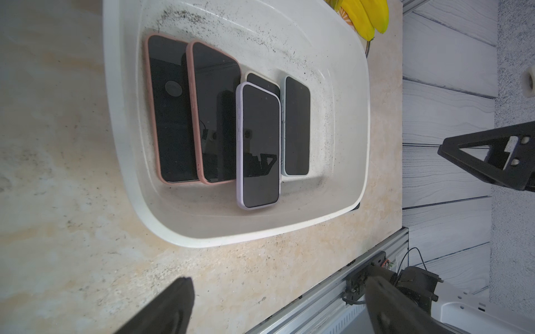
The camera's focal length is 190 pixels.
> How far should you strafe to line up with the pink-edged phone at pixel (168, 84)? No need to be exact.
Estimate: 4 inches left.
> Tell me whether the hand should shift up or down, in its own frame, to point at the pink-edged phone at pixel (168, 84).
It's up in the gripper's frame.
